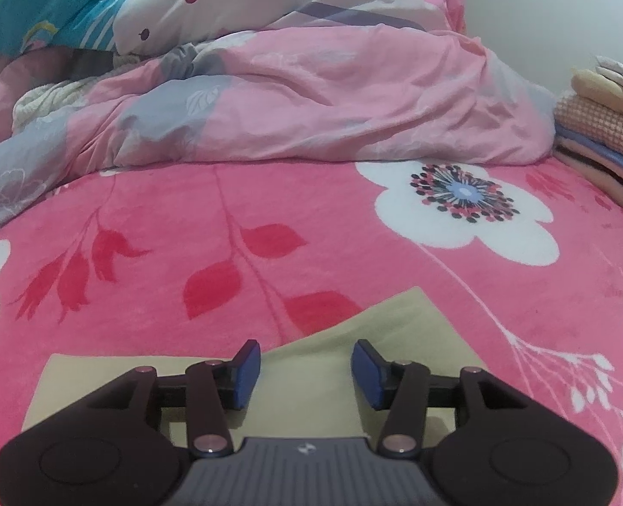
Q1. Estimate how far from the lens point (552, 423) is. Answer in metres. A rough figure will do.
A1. 0.05 m

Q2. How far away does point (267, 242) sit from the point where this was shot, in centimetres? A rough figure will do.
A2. 26 cm

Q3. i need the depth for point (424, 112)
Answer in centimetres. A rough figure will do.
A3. 38 cm

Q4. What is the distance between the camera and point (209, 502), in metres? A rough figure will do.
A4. 0.04 m

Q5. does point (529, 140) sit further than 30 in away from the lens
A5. no

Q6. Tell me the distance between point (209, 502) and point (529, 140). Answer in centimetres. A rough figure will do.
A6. 61 cm

